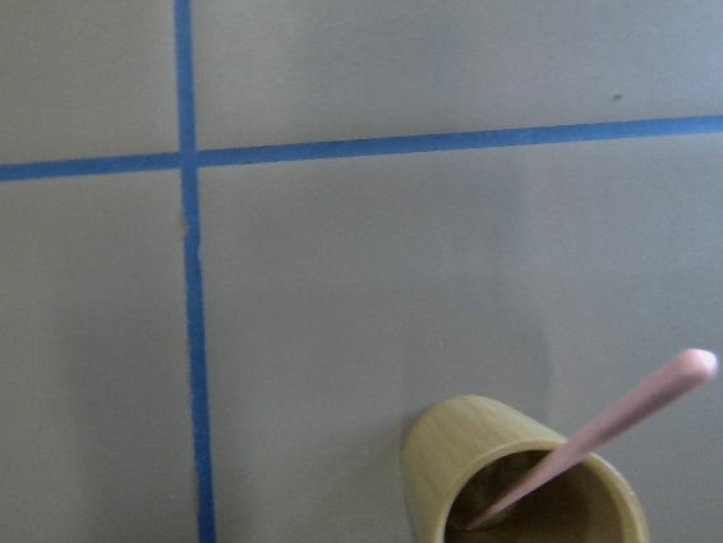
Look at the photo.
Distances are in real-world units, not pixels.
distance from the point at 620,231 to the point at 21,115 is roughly 36.4 centimetres
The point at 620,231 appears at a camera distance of 35.6 centimetres.
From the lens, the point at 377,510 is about 34.2 centimetres away.
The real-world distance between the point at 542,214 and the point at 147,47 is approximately 25.7 centimetres.
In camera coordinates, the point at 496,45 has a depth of 36.1 centimetres.
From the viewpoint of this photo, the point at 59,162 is 34.9 centimetres away.
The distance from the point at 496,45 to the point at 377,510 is 28.6 centimetres.
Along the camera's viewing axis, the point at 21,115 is 35.1 centimetres out.
